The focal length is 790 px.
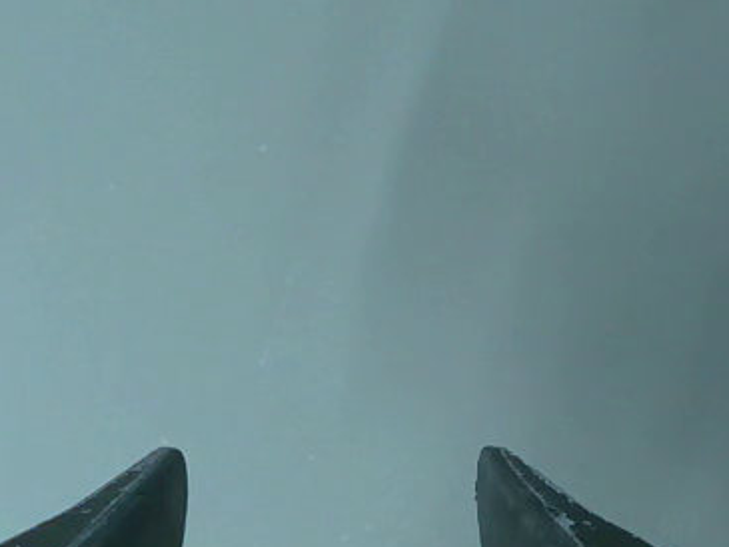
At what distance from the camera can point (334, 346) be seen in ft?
0.813

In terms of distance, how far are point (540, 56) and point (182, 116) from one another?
12.9cm

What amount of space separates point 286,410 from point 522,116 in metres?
0.119

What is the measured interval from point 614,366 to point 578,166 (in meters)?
0.052

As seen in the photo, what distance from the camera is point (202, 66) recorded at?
0.274 m

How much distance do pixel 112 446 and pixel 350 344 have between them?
0.405 ft

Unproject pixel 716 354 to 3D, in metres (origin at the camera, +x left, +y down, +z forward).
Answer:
(-0.085, 0.020, 0.189)

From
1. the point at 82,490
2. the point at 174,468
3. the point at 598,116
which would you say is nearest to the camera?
the point at 174,468

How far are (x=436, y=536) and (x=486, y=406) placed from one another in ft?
0.146

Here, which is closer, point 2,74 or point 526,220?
point 526,220

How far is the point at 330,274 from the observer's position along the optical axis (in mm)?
248

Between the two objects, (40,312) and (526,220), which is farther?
(40,312)

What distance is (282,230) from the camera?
0.844 feet

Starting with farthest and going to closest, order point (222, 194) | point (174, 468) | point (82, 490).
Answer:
point (82, 490) → point (222, 194) → point (174, 468)

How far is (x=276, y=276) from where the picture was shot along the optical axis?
0.259 metres

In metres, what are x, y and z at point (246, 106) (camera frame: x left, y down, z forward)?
(0.039, -0.054, 0.264)

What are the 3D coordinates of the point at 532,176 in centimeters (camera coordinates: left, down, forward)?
(-4.4, -2.5, 21.3)

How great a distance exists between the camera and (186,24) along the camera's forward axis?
10.90 inches

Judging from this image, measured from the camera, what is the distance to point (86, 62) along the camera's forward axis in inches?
12.01

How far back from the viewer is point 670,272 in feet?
0.639

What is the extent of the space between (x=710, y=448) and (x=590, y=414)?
30mm

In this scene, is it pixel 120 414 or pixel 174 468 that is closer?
pixel 174 468

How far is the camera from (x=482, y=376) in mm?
221
